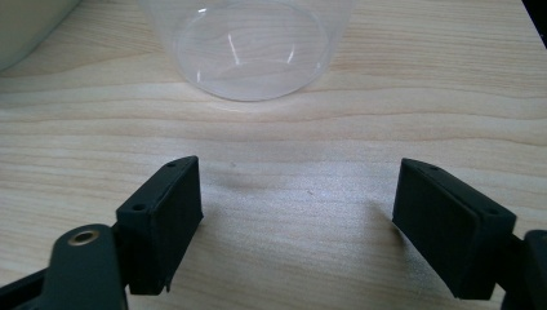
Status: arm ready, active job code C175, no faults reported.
<question>Range to the pale wooden counter at (412, 97)? Answer in inches. Return JSON.</question>
<answer>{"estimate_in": 5.4}</answer>
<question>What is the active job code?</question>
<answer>It's C175.</answer>
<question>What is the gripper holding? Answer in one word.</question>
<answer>Nothing</answer>
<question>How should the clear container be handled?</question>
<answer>Grip it gently by its sides so that it doesn't get squashed or tipped over.</answer>
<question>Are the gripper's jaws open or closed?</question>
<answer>The gripper is open, with a wide gap between its two black jaws.</answer>
